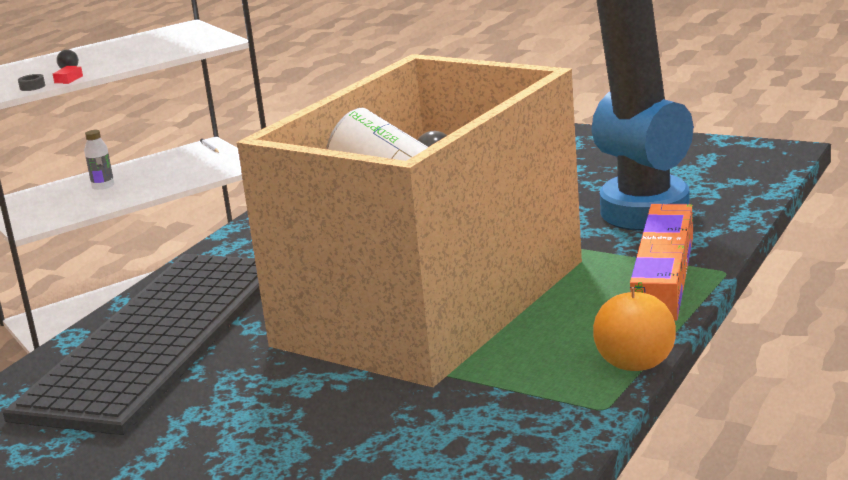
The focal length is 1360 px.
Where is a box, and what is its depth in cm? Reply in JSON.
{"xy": [664, 254], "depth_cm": 139.0}
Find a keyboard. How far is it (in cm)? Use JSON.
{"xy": [141, 347], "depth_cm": 136.5}
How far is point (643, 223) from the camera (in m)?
1.546
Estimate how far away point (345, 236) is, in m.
1.256
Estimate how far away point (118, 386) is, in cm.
129.5
